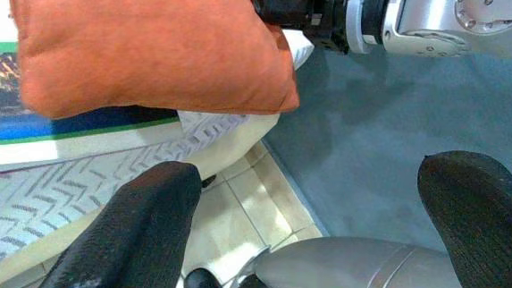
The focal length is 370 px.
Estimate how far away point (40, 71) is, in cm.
20.5
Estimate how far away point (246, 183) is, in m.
0.855
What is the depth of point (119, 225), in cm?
6.6
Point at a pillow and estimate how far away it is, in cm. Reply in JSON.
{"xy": [131, 17], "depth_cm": 23.0}
